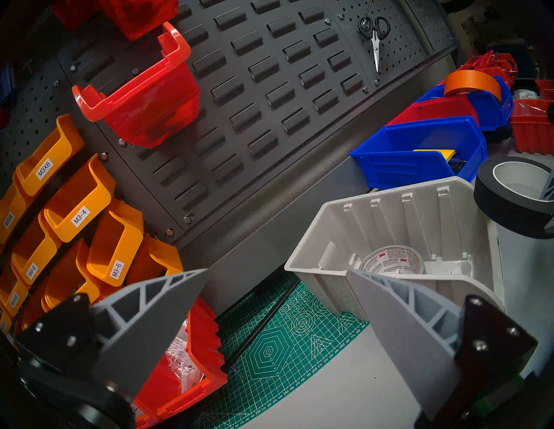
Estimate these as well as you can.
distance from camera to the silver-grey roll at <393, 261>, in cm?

30.6 cm.

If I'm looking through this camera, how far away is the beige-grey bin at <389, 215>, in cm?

29.2 cm.

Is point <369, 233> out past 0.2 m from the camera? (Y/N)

Y.

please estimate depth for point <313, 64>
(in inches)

13.8 in.

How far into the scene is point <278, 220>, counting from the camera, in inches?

13.9 in.

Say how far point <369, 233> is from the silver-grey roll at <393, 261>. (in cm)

5.4 cm.

